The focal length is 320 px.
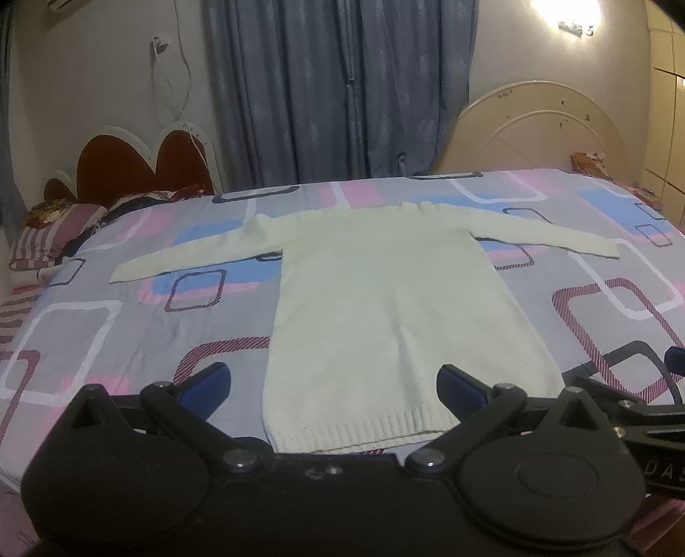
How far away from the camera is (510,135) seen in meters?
1.537

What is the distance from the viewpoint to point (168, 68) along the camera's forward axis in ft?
4.083

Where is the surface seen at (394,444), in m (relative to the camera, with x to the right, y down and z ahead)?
(0.059, 0.153, 0.288)

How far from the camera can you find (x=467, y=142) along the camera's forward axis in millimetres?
1562

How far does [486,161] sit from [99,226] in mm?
2029

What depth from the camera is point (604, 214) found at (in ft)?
2.065

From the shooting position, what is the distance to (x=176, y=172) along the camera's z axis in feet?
5.076

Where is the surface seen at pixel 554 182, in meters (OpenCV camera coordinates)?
(0.688, -0.340, 0.786)

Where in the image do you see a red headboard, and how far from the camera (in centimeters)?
(128, 163), 146.5 centimeters

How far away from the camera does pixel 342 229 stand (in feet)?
2.088

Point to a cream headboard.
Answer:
[534,128]

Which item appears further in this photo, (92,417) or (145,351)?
(145,351)

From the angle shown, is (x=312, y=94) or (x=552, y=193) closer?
(x=552, y=193)

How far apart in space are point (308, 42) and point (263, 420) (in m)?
1.624

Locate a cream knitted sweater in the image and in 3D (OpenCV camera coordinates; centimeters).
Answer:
[385,295], at (7.4, 0.7, 46.8)

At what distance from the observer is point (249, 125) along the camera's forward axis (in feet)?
4.637

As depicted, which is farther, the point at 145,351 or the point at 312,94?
the point at 312,94

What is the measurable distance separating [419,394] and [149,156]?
1848 mm

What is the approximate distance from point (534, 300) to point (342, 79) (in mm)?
1464

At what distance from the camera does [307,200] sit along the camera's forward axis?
777 millimetres
